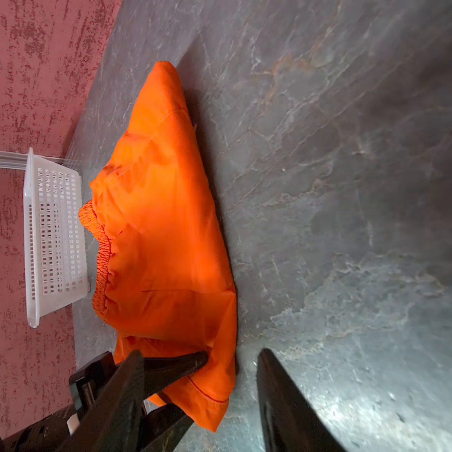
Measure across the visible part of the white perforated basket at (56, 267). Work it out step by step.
True size: about 29.5 cm
Edge pixels: (53, 162), (58, 308)
Apparent size = sqrt((58 - 53)^2 + (308 - 162)^2) = 146 px
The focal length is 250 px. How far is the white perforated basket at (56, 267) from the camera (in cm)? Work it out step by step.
Depth = focal length * true size / apparent size = 250 * 29.5 / 146 = 50.5 cm
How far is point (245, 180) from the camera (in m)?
0.198
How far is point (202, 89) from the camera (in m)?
0.239
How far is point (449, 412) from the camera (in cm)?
10.8
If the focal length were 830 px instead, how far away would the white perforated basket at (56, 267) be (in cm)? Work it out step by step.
Depth = focal length * true size / apparent size = 830 * 29.5 / 146 = 167.7 cm
